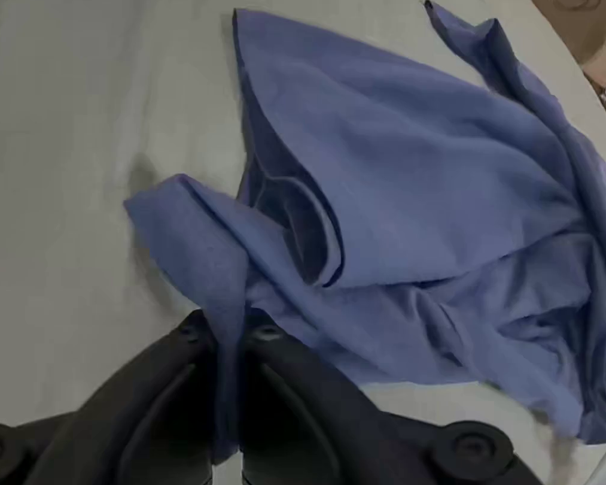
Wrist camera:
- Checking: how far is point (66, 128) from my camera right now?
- approximately 4.6 in
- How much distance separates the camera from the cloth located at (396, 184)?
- approximately 6.6 in
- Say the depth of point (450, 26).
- approximately 10.1 in
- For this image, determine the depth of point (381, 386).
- approximately 5.7 in
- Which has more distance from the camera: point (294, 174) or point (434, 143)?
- point (434, 143)
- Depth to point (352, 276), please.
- approximately 4.8 in
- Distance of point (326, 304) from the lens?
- approximately 4.8 in
